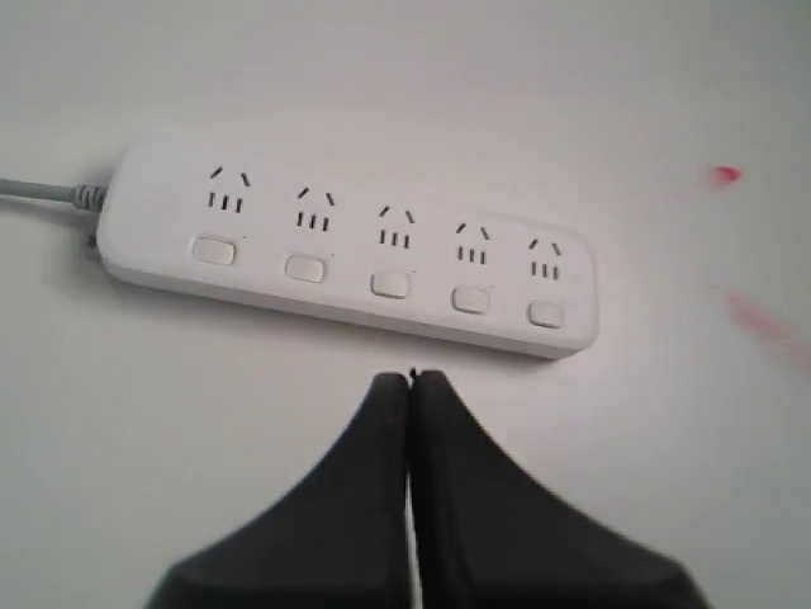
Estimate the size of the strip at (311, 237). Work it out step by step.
Actual span ≈ 23.8 cm
Opposite edges: (104, 200), (597, 290)
Apparent span = √((597 - 104)² + (290 - 200)²) = 501 px
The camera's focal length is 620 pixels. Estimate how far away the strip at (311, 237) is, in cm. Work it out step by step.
Distance = focal length × actual span / apparent span = 620 × 23.8 / 501 = 29.5 cm
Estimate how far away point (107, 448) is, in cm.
26.6
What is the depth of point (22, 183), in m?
0.282
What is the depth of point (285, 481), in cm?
28.1
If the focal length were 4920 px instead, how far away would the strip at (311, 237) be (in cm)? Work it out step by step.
Distance = focal length × actual span / apparent span = 4920 × 23.8 / 501 = 233.7 cm
